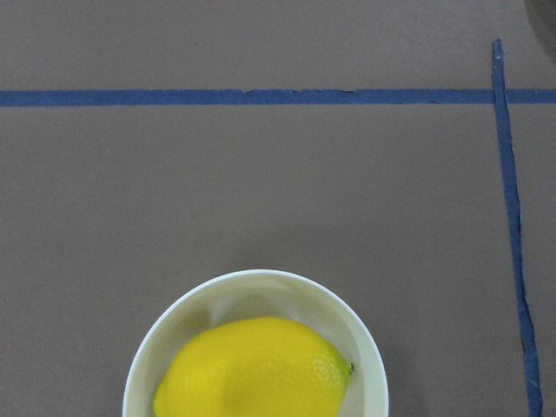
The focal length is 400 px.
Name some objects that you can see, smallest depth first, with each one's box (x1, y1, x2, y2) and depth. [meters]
yellow lemon: [154, 317, 353, 417]; 0.187 m
white bowl: [122, 269, 388, 417]; 0.214 m
blue tape: [0, 89, 556, 107]; 0.245 m
blue tape: [493, 39, 543, 417]; 0.259 m

